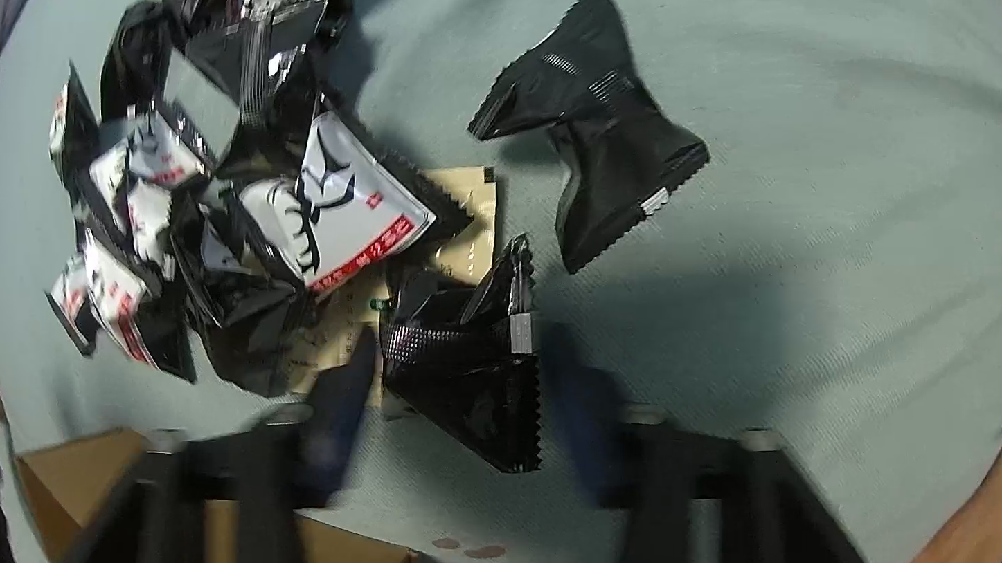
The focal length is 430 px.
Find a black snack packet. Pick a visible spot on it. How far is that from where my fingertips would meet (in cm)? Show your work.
Where the fingertips would meet: pixel (465, 342), depth ≈ 12.9 cm
Black snack packet: pixel (455, 344), depth ≈ 9.0 cm
Ahead = object depth − fingertip depth = 9.0 − 12.9 = -3.9 cm
Right of the fingertips ≈ -0.2 cm
Down from the fingertips ≈ -1.1 cm
Straight-line distance = √(ahead² + right² + down²) = √((-3.9)² + (-0.2)² + (-1.1)²) = 4.1 cm
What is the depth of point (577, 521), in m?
0.093
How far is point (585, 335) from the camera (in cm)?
10.0
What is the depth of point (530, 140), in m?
0.108
